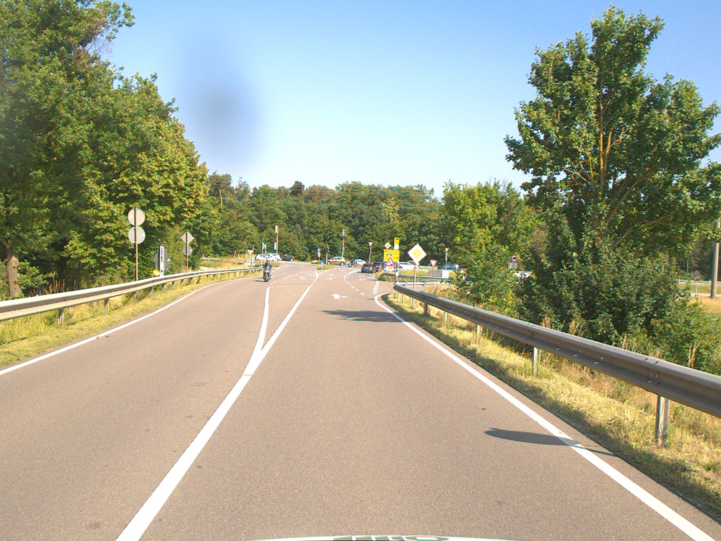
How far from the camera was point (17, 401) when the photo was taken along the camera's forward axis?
25.8 feet

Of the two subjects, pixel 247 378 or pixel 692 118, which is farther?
pixel 692 118

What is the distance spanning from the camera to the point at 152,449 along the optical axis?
6.03 meters

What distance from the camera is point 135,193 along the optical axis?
3744 cm

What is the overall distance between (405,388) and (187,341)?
6.29 meters

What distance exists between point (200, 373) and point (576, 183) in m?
11.2

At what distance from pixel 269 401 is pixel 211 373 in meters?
2.12

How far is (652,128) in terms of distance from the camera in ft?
51.6

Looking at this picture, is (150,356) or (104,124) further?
(104,124)

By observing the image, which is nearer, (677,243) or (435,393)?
(435,393)

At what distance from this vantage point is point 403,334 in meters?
16.5

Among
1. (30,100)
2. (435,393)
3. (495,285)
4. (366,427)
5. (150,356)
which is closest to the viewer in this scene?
(366,427)

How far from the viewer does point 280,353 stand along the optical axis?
12.7 m

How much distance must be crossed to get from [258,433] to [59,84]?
14.0 m

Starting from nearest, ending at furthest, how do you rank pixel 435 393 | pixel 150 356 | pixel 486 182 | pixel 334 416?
pixel 334 416
pixel 435 393
pixel 150 356
pixel 486 182

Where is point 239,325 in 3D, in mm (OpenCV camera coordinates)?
(-3010, 1294, 18065)

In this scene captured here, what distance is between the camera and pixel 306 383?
942 centimetres

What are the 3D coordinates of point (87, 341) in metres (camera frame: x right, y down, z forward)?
(-5.17, 1.28, 13.73)

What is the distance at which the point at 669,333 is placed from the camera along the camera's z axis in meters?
14.2

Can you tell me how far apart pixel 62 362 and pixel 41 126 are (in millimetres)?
12318

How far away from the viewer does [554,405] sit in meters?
8.31

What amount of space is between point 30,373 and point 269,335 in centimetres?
639

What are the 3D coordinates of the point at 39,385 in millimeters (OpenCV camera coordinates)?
(-4021, 1372, 9070)
